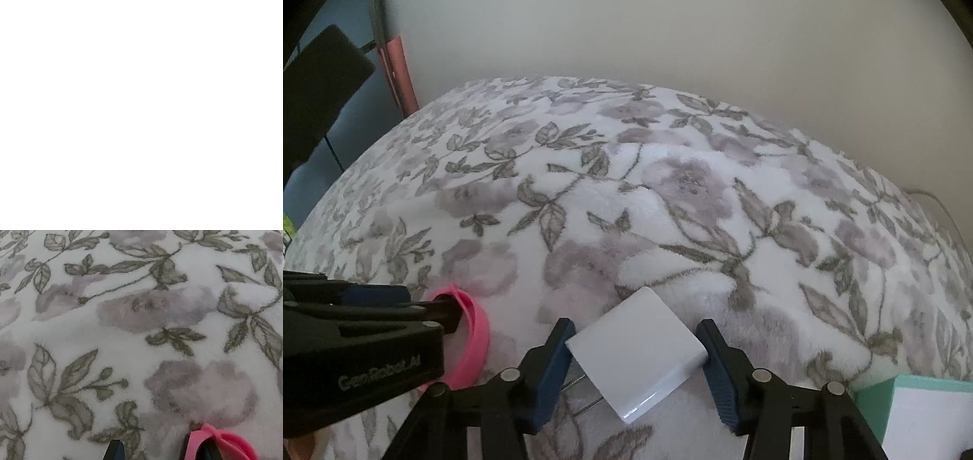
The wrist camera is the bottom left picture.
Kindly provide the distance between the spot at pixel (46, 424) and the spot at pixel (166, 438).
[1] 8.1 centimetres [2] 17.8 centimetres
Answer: [1]
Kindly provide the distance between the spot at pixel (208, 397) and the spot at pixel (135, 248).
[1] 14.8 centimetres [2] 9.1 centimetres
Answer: [1]
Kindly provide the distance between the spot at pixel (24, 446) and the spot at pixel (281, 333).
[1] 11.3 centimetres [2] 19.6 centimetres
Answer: [2]
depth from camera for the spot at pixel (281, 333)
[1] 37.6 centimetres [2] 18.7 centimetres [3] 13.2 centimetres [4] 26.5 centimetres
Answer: [3]
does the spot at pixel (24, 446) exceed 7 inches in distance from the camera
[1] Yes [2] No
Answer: [2]
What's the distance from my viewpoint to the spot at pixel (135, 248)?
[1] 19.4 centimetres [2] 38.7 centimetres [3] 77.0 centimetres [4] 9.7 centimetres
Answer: [1]
